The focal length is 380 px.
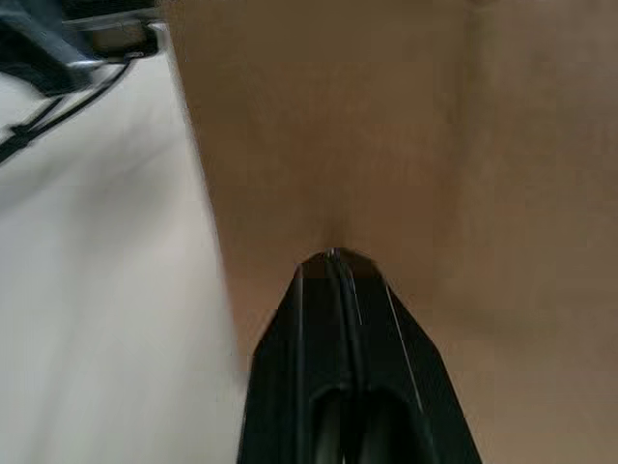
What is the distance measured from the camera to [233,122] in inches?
3.27

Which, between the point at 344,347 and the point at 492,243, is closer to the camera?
the point at 344,347

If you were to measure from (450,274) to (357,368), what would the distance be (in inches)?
1.73

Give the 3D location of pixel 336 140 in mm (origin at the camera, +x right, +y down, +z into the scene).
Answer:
(7, -19, 83)

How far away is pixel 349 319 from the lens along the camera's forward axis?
0.217 ft

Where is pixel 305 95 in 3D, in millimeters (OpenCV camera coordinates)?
(1, -28, 78)

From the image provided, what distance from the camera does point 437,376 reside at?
62mm

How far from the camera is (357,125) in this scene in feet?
0.262

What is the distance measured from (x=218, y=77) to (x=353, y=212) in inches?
1.64

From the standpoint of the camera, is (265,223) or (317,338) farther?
(265,223)

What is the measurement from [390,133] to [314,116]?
0.054 feet

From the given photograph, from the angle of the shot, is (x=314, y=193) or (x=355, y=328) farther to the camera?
(x=314, y=193)

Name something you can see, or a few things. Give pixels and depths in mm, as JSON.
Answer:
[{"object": "brown paper wall", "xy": [406, 145], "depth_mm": 80}]

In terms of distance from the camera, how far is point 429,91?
0.074 m

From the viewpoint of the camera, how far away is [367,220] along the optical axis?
0.299 feet

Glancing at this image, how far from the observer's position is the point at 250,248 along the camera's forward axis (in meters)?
0.101

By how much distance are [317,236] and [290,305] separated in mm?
29

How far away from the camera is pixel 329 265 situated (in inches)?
3.05
